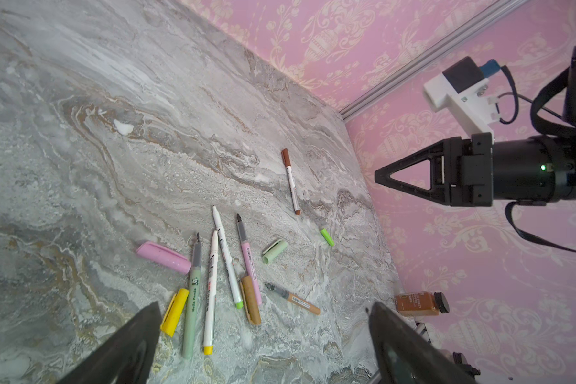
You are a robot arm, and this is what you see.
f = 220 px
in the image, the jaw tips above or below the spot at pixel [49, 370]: Above
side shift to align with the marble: 7 inches to the left
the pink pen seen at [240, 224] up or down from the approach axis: Down
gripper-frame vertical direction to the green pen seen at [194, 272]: Down
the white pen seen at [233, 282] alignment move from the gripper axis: 2 inches to the left, then 5 inches down
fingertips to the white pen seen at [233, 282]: 8 inches
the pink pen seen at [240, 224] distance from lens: 13 inches
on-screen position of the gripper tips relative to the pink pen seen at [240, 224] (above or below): Below
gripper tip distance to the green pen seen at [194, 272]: 7 inches
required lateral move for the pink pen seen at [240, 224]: Left
